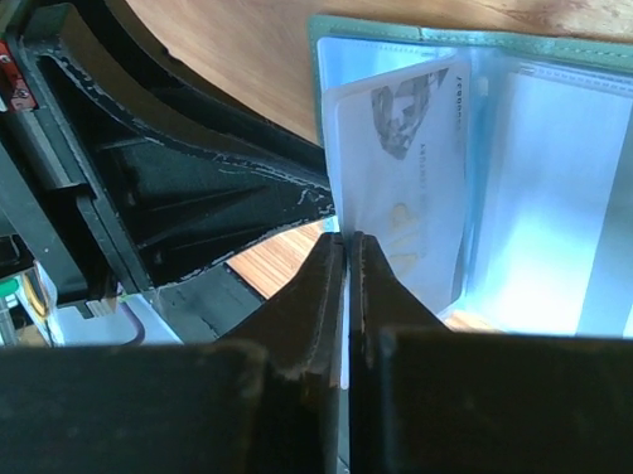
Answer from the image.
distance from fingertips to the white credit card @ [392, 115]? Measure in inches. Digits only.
1.6

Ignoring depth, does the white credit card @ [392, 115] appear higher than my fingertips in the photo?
yes

